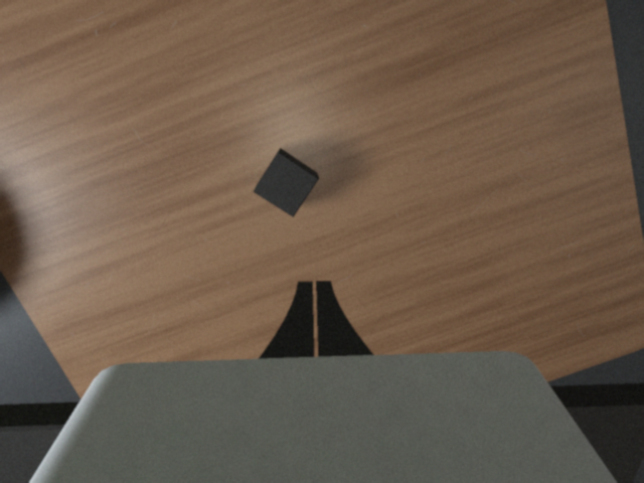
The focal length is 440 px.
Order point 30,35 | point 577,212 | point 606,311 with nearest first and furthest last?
point 30,35, point 577,212, point 606,311

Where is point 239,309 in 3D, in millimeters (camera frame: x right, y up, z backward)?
(-60, -50, -325)

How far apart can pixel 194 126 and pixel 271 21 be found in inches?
3.19

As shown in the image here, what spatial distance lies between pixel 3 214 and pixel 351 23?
0.855ft

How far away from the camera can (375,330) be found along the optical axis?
0.337 metres

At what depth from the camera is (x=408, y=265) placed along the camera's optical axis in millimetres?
324

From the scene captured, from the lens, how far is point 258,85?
0.283 metres

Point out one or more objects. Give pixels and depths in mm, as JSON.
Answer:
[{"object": "block", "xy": [286, 182], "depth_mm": 272}]

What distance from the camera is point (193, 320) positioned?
0.326 m

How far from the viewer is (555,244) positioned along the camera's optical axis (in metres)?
0.326

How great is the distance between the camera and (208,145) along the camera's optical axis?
0.957ft

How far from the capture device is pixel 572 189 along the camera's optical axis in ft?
1.034

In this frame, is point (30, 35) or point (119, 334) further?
point (119, 334)

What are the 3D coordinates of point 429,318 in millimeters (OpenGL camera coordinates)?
(81, -59, -337)

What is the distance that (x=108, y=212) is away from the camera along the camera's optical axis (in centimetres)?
30.0

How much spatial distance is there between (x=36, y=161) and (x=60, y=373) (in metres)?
0.158

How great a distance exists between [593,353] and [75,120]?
41.6cm

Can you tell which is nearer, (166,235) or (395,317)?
(166,235)
